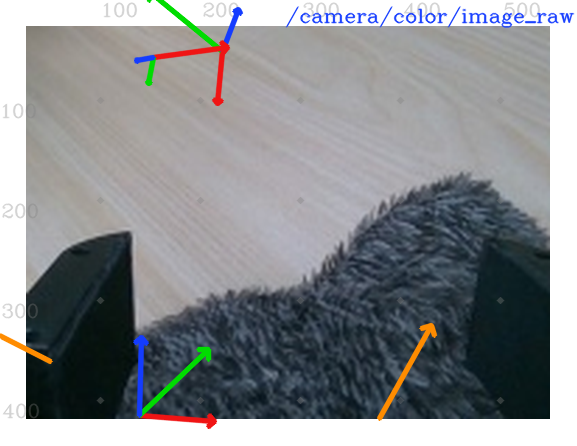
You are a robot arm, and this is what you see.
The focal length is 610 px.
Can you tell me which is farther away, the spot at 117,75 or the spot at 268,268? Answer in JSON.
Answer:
{"value": "spot at 117,75"}
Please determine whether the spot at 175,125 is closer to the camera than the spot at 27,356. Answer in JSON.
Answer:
{"value": false}
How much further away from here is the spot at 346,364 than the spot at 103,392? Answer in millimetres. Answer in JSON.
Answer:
{"value_mm": 49}
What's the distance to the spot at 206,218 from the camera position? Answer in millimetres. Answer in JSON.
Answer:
{"value_mm": 197}
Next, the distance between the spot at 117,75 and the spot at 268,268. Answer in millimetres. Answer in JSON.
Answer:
{"value_mm": 124}
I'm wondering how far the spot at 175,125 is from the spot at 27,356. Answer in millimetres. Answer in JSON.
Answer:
{"value_mm": 173}
